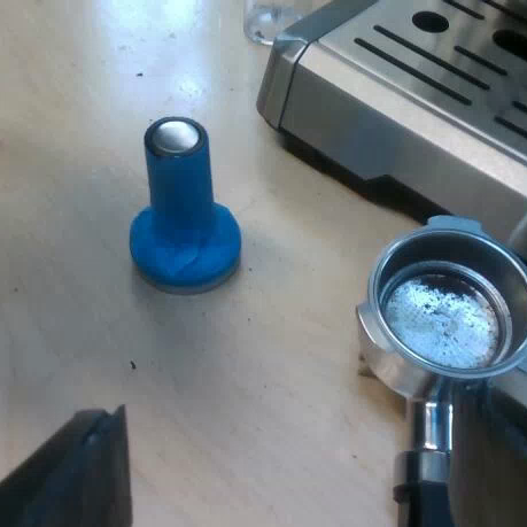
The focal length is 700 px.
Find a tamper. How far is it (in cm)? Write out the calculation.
Pixel: (184, 212)
Opposite edges: (185, 118), (185, 289)
Size in the image = 289 - 118 = 171 px
Physical size ≈ 7.3 cm
Depth = focal length × physical size / size in the image = 700 × 7.3 / 171 = 29.9 cm
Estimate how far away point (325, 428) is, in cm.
27.8
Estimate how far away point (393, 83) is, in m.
0.322
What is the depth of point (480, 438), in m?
0.105
